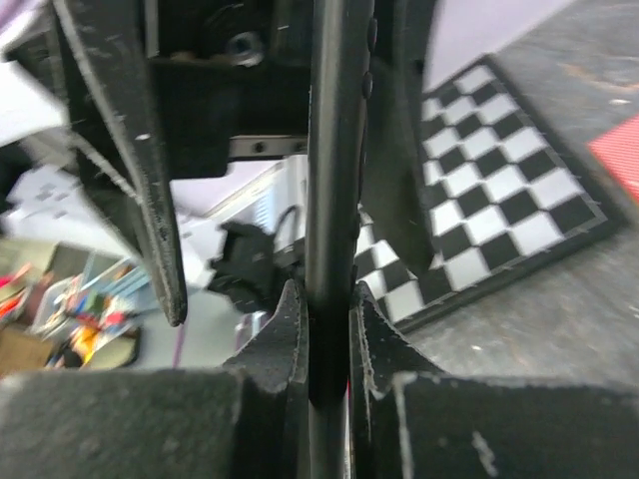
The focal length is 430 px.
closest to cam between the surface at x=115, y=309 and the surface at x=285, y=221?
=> the surface at x=285, y=221
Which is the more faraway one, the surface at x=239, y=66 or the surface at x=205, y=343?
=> the surface at x=205, y=343
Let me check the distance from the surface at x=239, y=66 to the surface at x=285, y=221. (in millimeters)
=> ~508 mm
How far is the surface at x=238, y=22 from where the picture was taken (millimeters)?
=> ~162 mm
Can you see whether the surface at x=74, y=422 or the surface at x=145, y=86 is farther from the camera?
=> the surface at x=145, y=86
